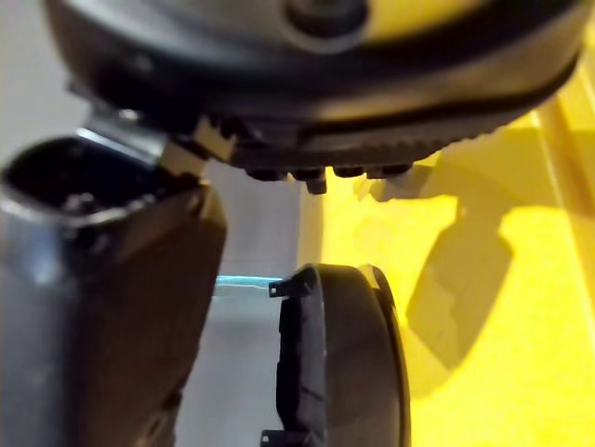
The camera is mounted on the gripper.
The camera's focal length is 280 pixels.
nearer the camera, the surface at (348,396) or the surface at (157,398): the surface at (157,398)
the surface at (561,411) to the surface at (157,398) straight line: 109 mm
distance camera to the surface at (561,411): 78 mm
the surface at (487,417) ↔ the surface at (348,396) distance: 52 mm
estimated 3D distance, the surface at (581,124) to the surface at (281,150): 93 mm
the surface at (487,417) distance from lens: 100 mm
